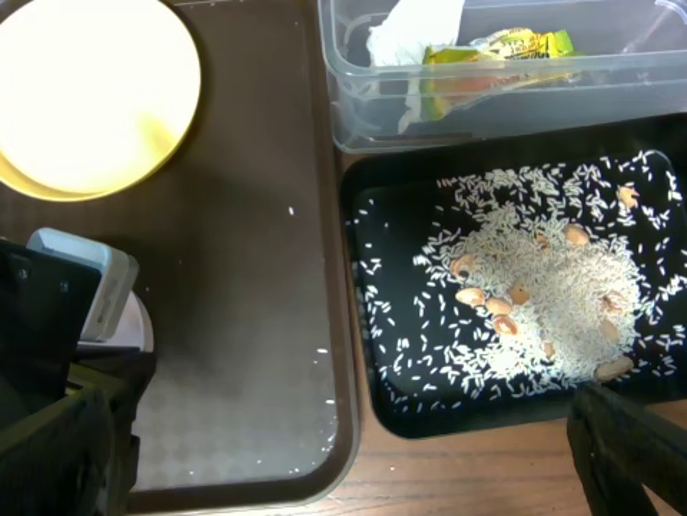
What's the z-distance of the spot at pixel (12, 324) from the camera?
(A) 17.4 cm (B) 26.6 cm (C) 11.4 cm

(A)

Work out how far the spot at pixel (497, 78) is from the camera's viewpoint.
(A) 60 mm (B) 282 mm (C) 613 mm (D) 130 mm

(B)

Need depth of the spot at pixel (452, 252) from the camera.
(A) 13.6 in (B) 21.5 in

(A)

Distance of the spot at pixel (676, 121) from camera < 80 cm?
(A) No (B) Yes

(B)

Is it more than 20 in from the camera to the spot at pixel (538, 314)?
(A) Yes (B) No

(B)

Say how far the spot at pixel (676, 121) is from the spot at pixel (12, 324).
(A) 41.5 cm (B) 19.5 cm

(A)

